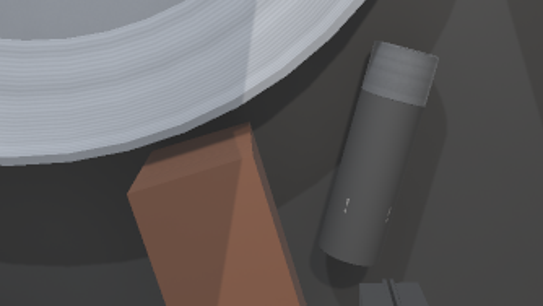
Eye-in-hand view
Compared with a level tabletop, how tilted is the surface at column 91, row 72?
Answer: Approx. 27 deg.
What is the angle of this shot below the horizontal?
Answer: Approx. 76 deg.
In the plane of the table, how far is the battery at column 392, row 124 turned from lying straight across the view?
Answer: Approx. 75 deg.
